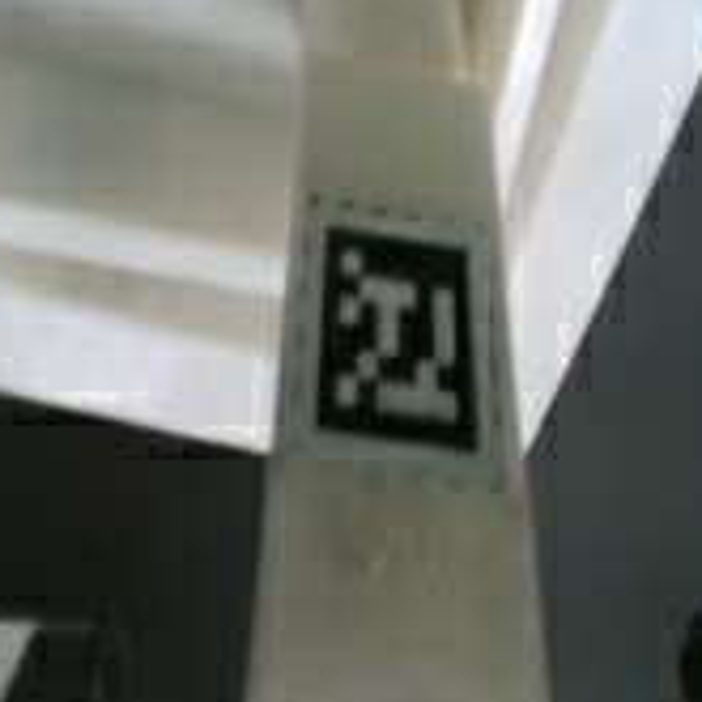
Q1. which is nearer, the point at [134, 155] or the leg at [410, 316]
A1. leg at [410, 316]

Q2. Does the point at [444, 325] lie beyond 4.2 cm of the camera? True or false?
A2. True

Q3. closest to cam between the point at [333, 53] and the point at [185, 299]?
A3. point at [333, 53]

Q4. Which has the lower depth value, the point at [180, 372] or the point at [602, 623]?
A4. point at [180, 372]

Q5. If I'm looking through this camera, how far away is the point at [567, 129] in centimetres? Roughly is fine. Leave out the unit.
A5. 12

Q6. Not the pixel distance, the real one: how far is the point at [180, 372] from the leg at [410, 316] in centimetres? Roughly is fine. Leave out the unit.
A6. 8

